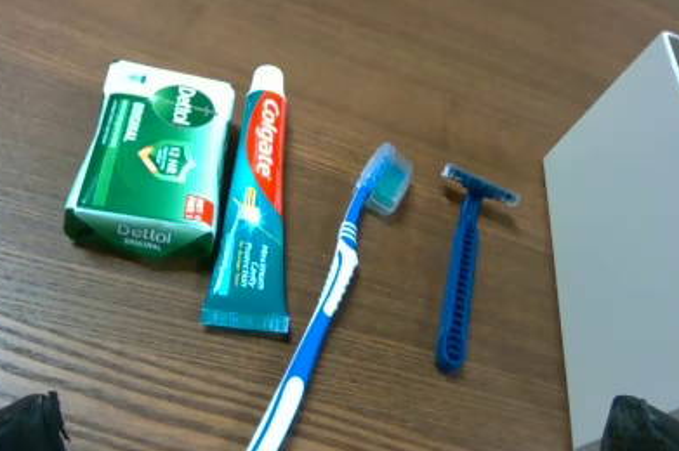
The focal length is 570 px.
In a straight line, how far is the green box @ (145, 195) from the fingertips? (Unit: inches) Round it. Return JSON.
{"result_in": 6}
